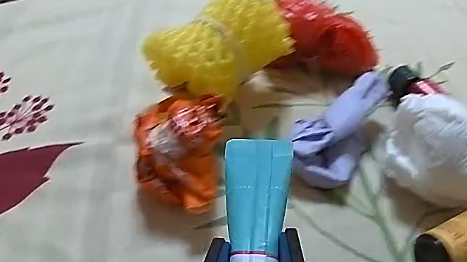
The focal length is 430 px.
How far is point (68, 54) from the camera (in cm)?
30.6
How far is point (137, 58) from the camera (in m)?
0.294
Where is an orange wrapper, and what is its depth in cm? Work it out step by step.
Position in the image: (178, 131)
Edges: (177, 96), (177, 205)
Size in pixels = 205 - 96 = 109 px
True size ≈ 4.8 cm
Distance from the camera = focal length · true size / size in pixels = 430 · 4.8 / 109 = 18.9 cm
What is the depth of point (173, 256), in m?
0.177
